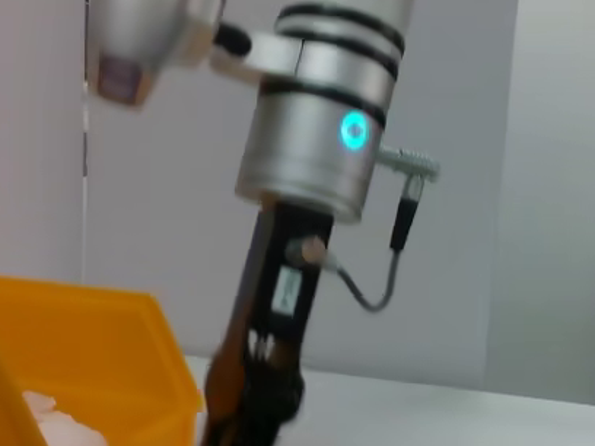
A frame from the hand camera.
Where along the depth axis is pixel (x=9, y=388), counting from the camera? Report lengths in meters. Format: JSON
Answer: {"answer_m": 0.382}
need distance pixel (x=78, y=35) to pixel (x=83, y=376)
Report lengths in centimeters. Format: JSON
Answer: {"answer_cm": 43.6}
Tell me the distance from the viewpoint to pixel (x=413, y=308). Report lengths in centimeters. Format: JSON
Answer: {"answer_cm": 79.6}
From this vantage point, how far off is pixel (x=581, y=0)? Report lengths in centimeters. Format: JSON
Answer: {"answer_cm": 233.0}
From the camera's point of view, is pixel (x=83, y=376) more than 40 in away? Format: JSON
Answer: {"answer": false}
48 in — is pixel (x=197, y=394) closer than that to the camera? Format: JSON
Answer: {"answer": true}
